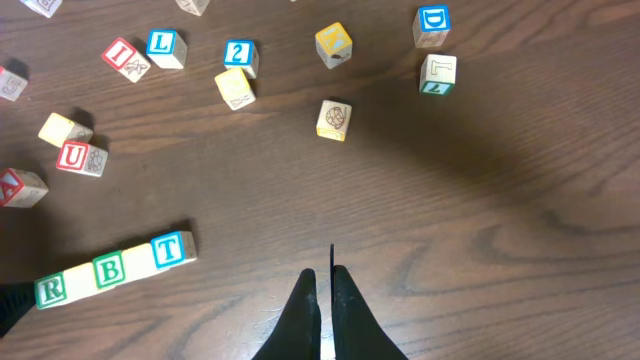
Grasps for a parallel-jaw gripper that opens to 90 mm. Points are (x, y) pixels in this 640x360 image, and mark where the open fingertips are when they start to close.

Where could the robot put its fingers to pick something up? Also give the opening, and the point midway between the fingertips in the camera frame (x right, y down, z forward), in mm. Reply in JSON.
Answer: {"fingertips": [[311, 119], [357, 130]], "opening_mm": 52, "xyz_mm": [19, -59, 352]}

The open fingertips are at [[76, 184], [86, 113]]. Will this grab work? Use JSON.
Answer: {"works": true}

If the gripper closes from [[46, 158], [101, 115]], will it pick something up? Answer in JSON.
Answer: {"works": true}

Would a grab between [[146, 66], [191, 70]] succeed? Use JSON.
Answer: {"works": false, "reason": "blocked"}

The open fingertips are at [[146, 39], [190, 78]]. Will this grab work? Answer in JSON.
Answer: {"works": true}

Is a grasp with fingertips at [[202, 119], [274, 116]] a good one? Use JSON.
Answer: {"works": false, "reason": "slips"}

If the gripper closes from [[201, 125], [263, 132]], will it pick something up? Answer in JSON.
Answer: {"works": false, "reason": "misses"}

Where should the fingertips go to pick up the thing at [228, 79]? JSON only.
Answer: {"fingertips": [[209, 82], [272, 76]]}

